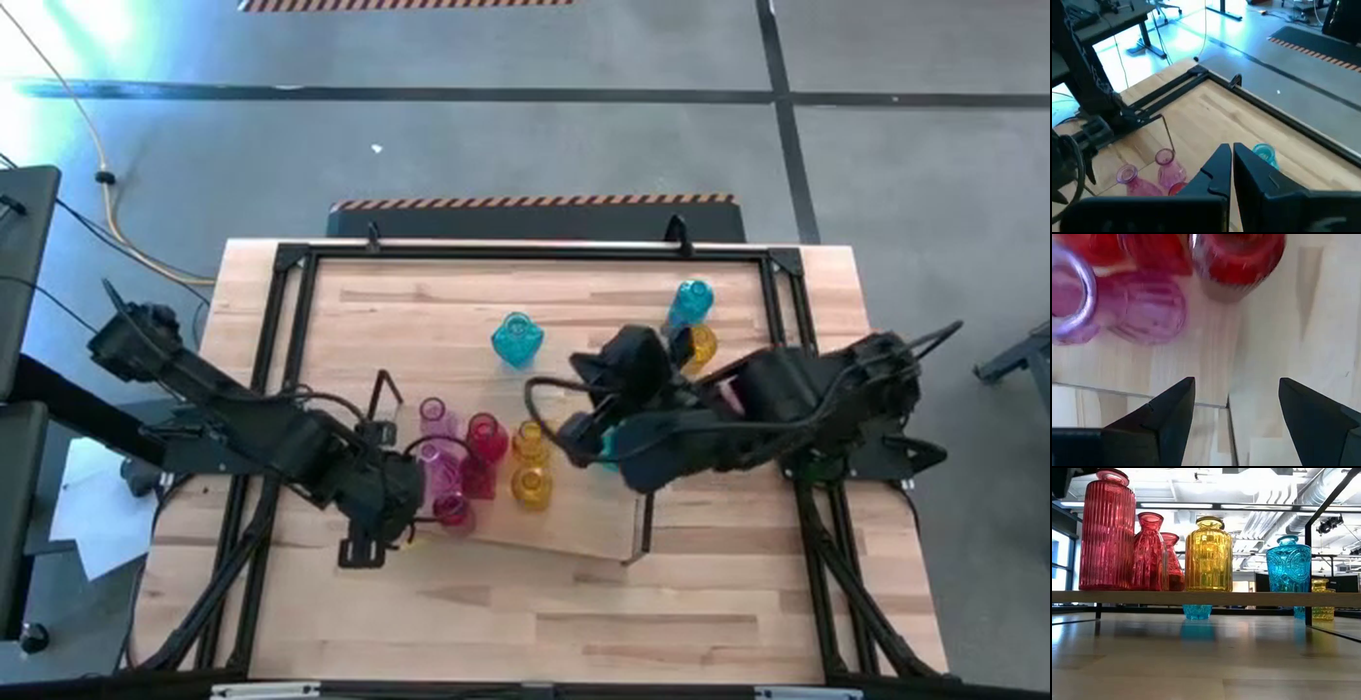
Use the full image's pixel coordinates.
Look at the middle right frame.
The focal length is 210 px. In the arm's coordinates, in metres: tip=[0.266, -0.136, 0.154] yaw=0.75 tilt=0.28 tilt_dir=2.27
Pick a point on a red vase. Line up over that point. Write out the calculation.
Red vase: pixel (1236, 257)
Going straight down, the gripper lands at: (1229, 359)
Gap right in the image ≈ -0.003 m
Gap up in the image ≈ 0.061 m
Image right, in the arm's axes = (cos(yaw), sin(yaw)) = (cos(0.75), sin(0.75)) = (0.732, 0.682)
Image up, in the arm's axes = (-sin(yaw), cos(yaw)) = (-0.682, 0.732)
Move = gap right · image right + gap up · image up = -0.003 · (0.732, 0.682) + 0.061 · (-0.682, 0.732) = (-0.044, 0.043) m
Goal = tip + move = (0.266, -0.136) + (-0.044, 0.043) = (0.222, -0.093) m
Length of the move = √((-0.044)² + 0.043²) = 0.062 m
Lined up before the move (within 0.02 m)? 0.062 ≥ 0.02, so no
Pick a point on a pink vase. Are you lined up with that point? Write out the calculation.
Pink vase: pixel (1052, 292)
Going straight down, the gripper lands at: (1229, 359)
Gap right in the image ≈ -0.075 m
Gap up in the image ≈ 0.044 m
Image right, in the arm's axes = (cos(yaw), sin(yaw)) = (cos(0.75), sin(0.75)) = (0.732, 0.682)
Image up, in the arm's axes = (-sin(yaw), cos(yaw)) = (-0.682, 0.732)
Move = gap right · image right + gap up · image up = -0.075 · (0.732, 0.682) + 0.044 · (-0.682, 0.732) = (-0.085, -0.019) m
Goal = tip + move = (0.266, -0.136) + (-0.085, -0.019) = (0.181, -0.155) m
Length of the move = √((-0.085)² + (-0.019)²) = 0.087 m
Lined up (within 0.02 m)? 0.087 ≥ 0.02, so no
